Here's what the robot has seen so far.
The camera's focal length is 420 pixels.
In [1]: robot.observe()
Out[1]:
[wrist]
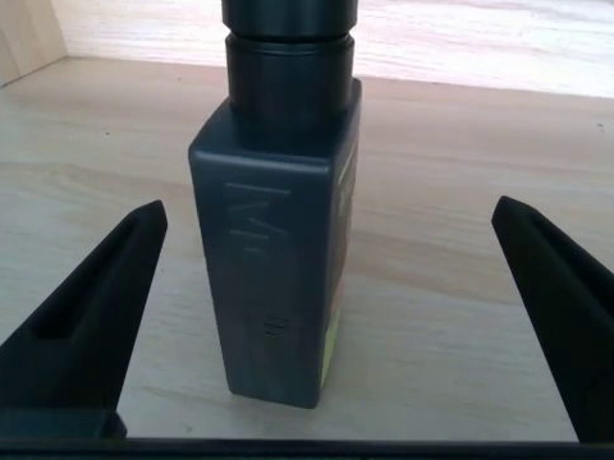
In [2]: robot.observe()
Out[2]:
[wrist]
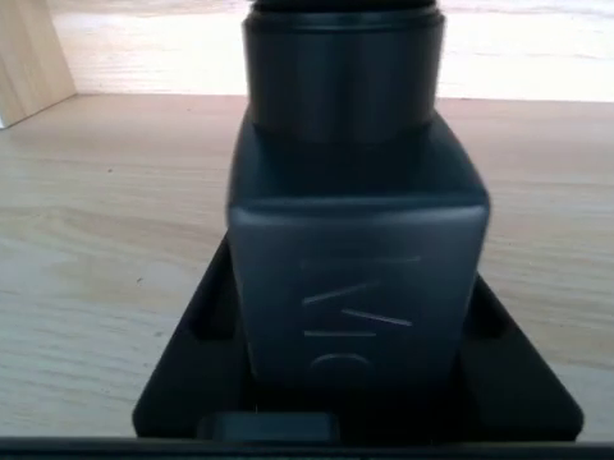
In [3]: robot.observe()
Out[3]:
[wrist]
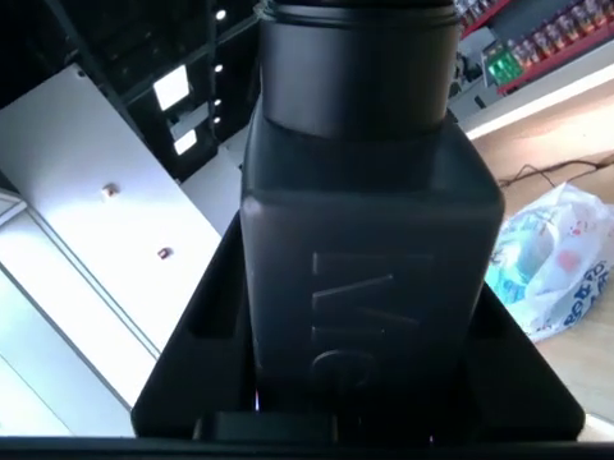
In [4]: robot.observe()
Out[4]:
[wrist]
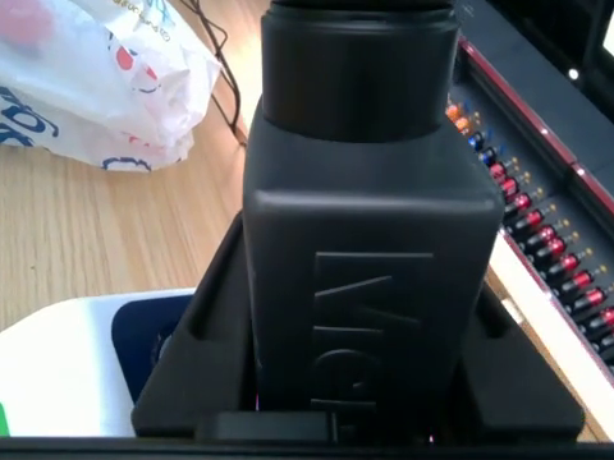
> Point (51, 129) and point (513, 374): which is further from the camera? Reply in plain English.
From the camera's viewpoint, the farther of point (51, 129) and point (513, 374) is point (51, 129).
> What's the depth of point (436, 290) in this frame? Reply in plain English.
From the viewpoint of this photo, point (436, 290) is 6.3 centimeters away.
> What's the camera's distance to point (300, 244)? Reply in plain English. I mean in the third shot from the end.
By my estimate, point (300, 244) is 5.9 centimeters from the camera.
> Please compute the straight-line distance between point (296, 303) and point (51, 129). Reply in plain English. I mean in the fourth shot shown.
The distance from point (296, 303) to point (51, 129) is 17.1 centimeters.
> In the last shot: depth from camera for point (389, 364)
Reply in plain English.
By my estimate, point (389, 364) is 7.1 centimeters from the camera.
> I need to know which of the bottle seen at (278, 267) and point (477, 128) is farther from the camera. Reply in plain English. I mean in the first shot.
Of the bottle seen at (278, 267) and point (477, 128), the one farther from the camera is point (477, 128).
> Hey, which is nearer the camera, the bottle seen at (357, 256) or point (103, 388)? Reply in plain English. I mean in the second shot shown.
Comparing how far the bottle seen at (357, 256) and point (103, 388) are from the camera, the nearer is the bottle seen at (357, 256).
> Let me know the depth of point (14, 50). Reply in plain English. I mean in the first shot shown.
The range from the camera to point (14, 50) is 40.8 centimeters.
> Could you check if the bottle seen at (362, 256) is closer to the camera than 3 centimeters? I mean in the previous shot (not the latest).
no
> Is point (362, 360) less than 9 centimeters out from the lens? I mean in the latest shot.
yes
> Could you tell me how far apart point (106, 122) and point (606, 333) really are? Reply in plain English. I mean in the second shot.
The estimated distance from point (606, 333) to point (106, 122) is 38.5 centimeters.
